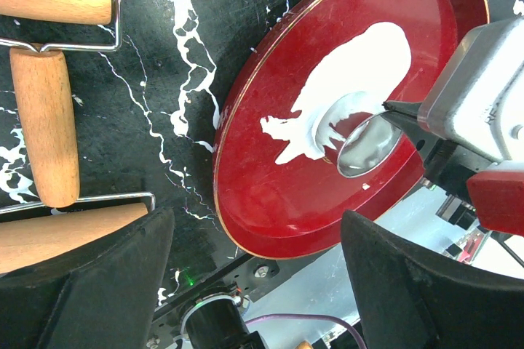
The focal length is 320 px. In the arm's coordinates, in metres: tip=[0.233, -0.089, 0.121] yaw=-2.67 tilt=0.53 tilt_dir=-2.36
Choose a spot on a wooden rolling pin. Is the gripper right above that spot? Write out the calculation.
Wooden rolling pin: at (1, 247)
Where the gripper would land: (182, 116)
Gap right in the image ≈ -0.126 m
Gap up in the image ≈ -0.039 m
Image right, in the arm's axes = (cos(yaw), sin(yaw)) = (cos(-2.67), sin(-2.67)) = (-0.891, -0.454)
Image up, in the arm's axes = (-sin(yaw), cos(yaw)) = (0.454, -0.891)
Move = gap right × image right + gap up × image up = -0.126 × (-0.891, -0.454) + (-0.039) × (0.454, -0.891) = (0.095, 0.092) m
New position = tip + move = (0.233, -0.089) + (0.095, 0.092) = (0.328, 0.003) m
Distance to move = √(0.095² + 0.092²) = 0.132 m
Lined up (within 0.02 m)? 0.132 ≥ 0.02, so no
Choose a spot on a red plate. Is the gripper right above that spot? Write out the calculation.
Red plate: at (284, 201)
Where the gripper would land: (182, 116)
Gap right in the image ≈ 0.089 m
Gap up in the image ≈ -0.124 m
Image right, in the arm's axes = (cos(yaw), sin(yaw)) = (cos(-2.67), sin(-2.67)) = (-0.891, -0.454)
Image up, in the arm's axes = (-sin(yaw), cos(yaw)) = (0.454, -0.891)
Move = gap right × image right + gap up × image up = 0.089 × (-0.891, -0.454) + (-0.124) × (0.454, -0.891) = (-0.136, 0.070) m
New position = tip + move = (0.233, -0.089) + (-0.136, 0.070) = (0.097, -0.019) m
Distance to move = √((-0.136)² + 0.070²) = 0.153 m
Lined up (within 0.02 m)? 0.153 ≥ 0.02, so no
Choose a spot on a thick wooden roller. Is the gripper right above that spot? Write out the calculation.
Thick wooden roller: at (41, 83)
Where the gripper would land: (182, 116)
Gap right in the image ≈ -0.068 m
Gap up in the image ≈ 0.049 m
Image right, in the arm's axes = (cos(yaw), sin(yaw)) = (cos(-2.67), sin(-2.67)) = (-0.891, -0.454)
Image up, in the arm's axes = (-sin(yaw), cos(yaw)) = (0.454, -0.891)
Move = gap right × image right + gap up × image up = -0.068 × (-0.891, -0.454) + 0.049 × (0.454, -0.891) = (0.083, -0.013) m
New position = tip + move = (0.233, -0.089) + (0.083, -0.013) = (0.316, -0.102) m
Distance to move = √(0.083² + (-0.013)²) = 0.084 m
Lined up (within 0.02 m)? 0.084 ≥ 0.02, so no
